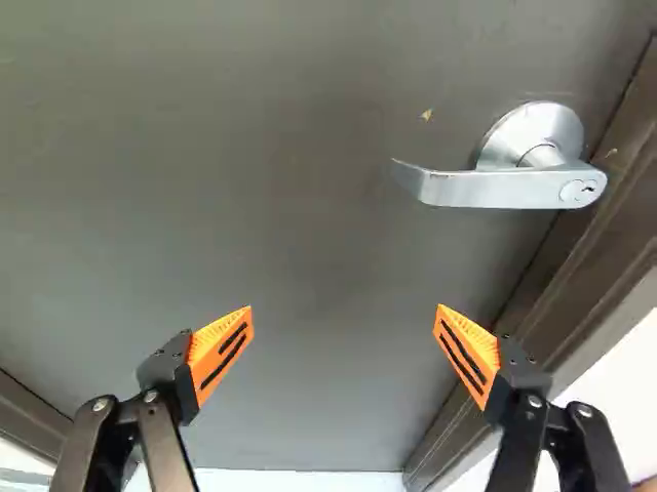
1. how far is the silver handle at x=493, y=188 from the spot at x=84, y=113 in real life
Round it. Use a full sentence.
Going straight from the spot at x=84, y=113 to the silver handle at x=493, y=188 covers 33 centimeters.
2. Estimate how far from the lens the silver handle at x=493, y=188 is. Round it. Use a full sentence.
Looking through the camera, the silver handle at x=493, y=188 is about 16 centimeters away.
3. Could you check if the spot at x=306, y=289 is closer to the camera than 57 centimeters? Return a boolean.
true
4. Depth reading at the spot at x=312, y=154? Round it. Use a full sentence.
Relative to the camera, the spot at x=312, y=154 sits at a depth of 22 centimeters.
